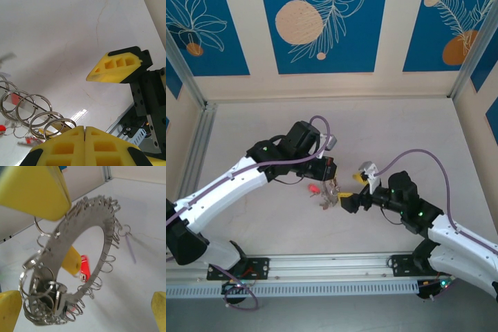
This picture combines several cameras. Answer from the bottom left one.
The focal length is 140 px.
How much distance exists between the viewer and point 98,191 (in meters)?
0.688

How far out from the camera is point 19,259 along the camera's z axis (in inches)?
18.38

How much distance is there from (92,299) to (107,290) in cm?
3.8

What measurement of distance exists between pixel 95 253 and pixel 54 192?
1.047 ft

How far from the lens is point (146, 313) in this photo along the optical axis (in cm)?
24.4

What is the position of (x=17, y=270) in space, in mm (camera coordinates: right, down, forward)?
(-206, 67, 430)

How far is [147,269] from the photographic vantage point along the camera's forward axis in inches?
12.02

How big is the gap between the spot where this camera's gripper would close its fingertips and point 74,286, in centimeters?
24.2

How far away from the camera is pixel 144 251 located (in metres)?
0.344

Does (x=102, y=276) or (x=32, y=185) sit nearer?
(x=32, y=185)

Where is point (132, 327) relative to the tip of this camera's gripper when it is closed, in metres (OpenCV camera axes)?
(0.085, 0.103, 0.142)

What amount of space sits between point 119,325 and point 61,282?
16.9cm

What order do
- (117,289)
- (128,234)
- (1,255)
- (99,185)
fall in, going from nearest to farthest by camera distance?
1. (117,289)
2. (128,234)
3. (1,255)
4. (99,185)

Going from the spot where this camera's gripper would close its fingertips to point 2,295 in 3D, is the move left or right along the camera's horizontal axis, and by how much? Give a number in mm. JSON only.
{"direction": "left", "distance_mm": 51}

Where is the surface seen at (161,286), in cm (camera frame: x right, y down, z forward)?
(15.8, 7.6, 26.9)

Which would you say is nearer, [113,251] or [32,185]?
[32,185]

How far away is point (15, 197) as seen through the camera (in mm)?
68

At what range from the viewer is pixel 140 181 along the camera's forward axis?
636mm

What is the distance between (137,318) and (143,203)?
1.348 ft

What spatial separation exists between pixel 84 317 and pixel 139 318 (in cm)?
10.4

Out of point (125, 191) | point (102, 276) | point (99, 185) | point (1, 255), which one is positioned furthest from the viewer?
point (99, 185)

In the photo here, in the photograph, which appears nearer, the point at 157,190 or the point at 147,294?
the point at 147,294

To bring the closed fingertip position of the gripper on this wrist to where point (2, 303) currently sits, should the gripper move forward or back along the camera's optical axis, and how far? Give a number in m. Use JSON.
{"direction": "back", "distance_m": 0.018}

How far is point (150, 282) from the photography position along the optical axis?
28.3cm

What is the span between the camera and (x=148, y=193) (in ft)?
1.755

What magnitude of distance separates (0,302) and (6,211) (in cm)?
66.7

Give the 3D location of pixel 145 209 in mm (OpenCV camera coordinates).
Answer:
(217, -135, 465)
